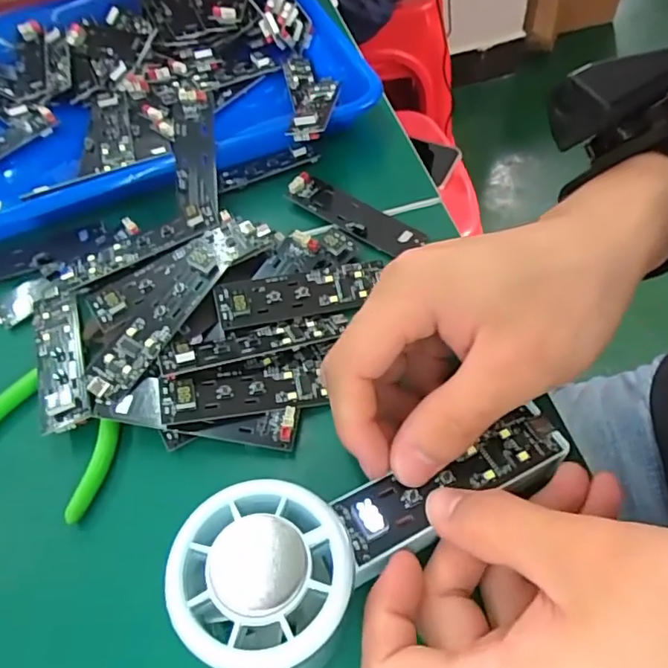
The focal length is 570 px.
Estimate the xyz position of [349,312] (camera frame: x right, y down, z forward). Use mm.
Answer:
(8, -11, 295)

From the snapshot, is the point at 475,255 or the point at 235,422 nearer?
the point at 475,255

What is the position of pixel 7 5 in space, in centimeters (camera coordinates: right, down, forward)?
(-27.5, -27.6, 47.9)

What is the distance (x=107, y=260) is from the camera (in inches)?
12.68

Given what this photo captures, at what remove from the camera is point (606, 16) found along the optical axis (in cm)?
175.0

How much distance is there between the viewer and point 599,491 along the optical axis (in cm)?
20.8

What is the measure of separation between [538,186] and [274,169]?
1.207 metres

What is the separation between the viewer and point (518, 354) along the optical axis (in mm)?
194

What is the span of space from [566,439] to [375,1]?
823mm

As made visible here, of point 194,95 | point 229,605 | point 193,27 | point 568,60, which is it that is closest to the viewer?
point 229,605

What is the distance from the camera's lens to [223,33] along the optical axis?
0.418m

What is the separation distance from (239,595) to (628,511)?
11.55 inches

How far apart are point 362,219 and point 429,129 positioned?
0.487m

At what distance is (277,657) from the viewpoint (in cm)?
16.4

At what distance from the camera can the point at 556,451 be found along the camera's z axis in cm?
21.9

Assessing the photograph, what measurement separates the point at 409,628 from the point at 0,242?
312 mm

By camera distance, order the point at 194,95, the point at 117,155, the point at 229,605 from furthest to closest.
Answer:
the point at 117,155
the point at 194,95
the point at 229,605

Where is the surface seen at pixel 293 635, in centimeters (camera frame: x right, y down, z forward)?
(-1.2, 8.8, 16.7)

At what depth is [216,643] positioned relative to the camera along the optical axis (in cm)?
16.5

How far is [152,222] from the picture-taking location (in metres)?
0.350

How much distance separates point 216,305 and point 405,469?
0.134m

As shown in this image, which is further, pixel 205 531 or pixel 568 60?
pixel 568 60

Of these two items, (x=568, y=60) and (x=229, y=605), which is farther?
(x=568, y=60)
